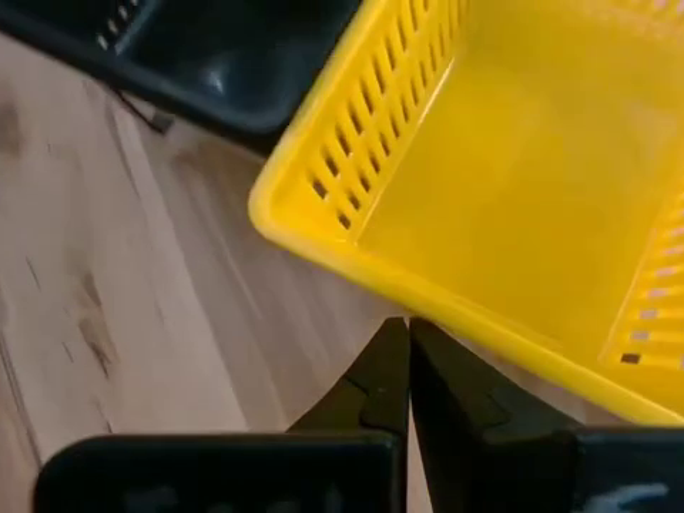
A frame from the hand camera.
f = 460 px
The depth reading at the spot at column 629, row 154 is twenty-one centimetres.
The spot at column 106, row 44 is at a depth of eighteen centimetres.
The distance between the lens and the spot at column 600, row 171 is twenty-one centimetres.
